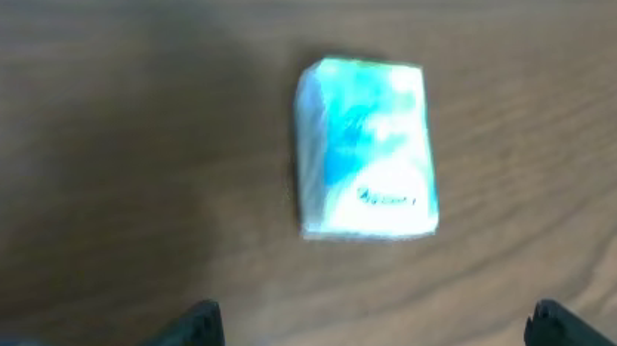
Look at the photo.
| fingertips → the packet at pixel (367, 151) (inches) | 3.8 |
